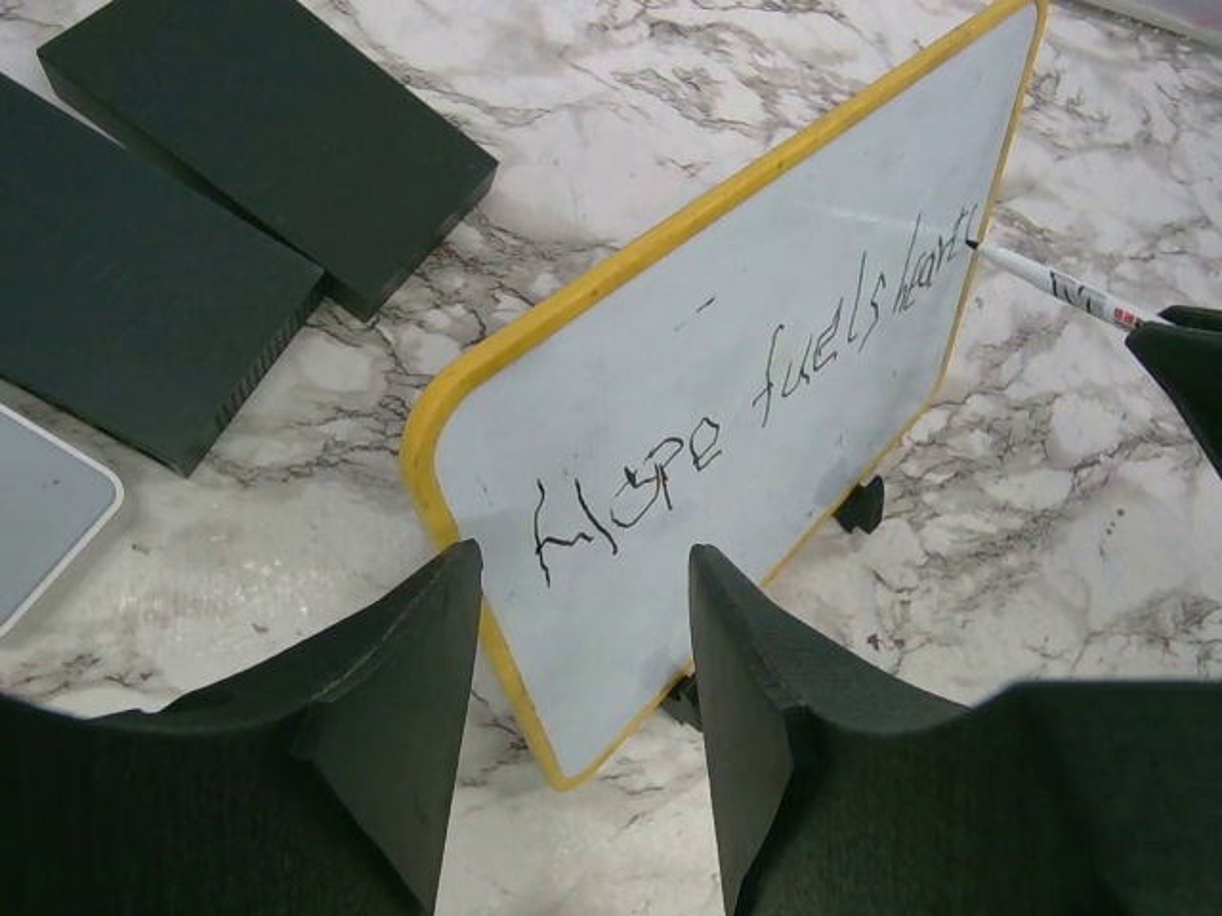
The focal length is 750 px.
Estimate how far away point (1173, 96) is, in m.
0.643
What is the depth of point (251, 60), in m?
0.321
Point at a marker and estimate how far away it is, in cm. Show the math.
Pixel: (1062, 287)
Endpoints: (978, 253), (1142, 322)
Size in pixels = √((1142 - 978)² + (322 - 253)²) = 178 px
True size ≈ 7.3 cm
Distance from the camera = focal length × true size / size in pixels = 750 × 7.3 / 178 = 30.8 cm
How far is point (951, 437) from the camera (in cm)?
44.6
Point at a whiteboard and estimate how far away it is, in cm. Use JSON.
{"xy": [707, 392], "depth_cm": 22.1}
